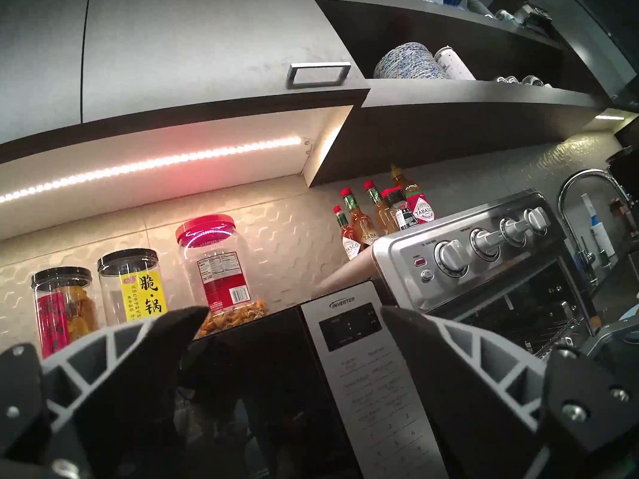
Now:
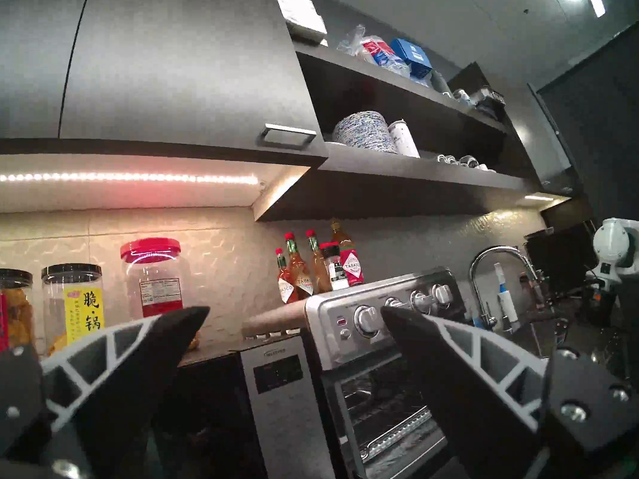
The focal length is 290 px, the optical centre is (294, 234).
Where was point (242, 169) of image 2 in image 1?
[280, 129]
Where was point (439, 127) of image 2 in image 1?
[489, 55]
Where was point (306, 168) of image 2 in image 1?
[349, 108]
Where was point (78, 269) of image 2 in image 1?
[132, 255]
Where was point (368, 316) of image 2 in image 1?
[452, 251]
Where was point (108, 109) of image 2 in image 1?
[126, 87]
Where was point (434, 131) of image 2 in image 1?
[485, 63]
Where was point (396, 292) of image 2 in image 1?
[480, 222]
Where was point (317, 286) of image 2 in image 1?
hidden
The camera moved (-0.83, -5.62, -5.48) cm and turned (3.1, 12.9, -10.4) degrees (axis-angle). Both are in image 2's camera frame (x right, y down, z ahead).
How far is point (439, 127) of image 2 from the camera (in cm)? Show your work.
Match in image 1: (489, 55)
Lens distortion: too large to triangulate
Depth by eye ~ 130.6 cm
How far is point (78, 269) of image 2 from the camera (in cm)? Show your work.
Match in image 1: (132, 255)
Lens distortion: too large to triangulate
Depth by eye ~ 41.5 cm
